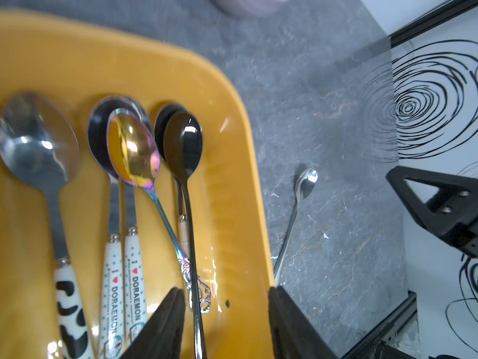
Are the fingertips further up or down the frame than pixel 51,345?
Up.

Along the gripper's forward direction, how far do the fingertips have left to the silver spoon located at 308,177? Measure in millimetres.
215 millimeters.

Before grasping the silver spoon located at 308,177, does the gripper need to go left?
No.

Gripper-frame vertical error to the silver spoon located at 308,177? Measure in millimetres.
Down 46 millimeters.

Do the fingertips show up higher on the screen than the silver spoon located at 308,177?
No.

